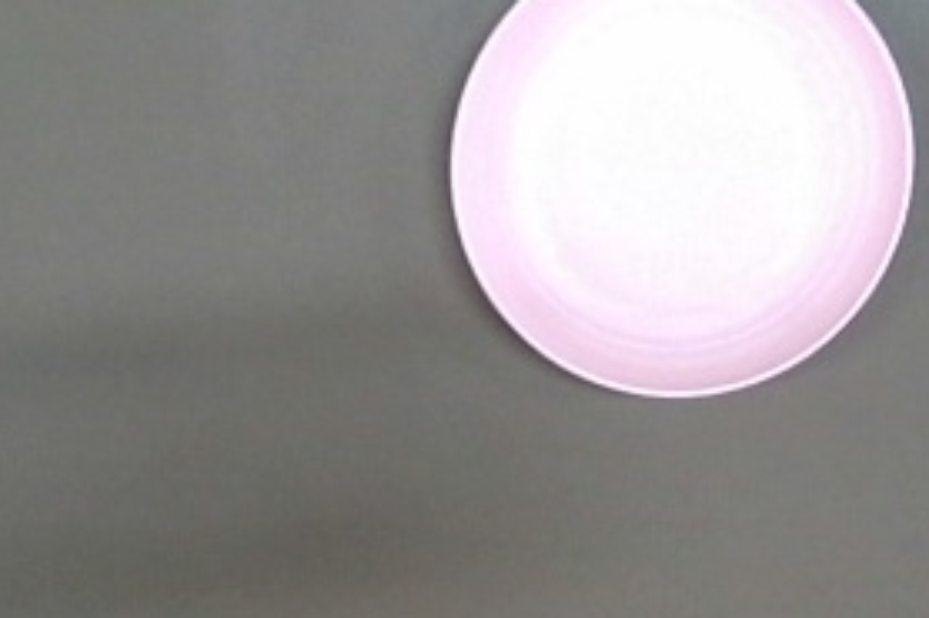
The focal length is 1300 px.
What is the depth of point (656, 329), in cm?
58.1
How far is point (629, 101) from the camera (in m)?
0.560
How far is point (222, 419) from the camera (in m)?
0.602
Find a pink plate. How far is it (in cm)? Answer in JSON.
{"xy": [683, 121], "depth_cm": 56.2}
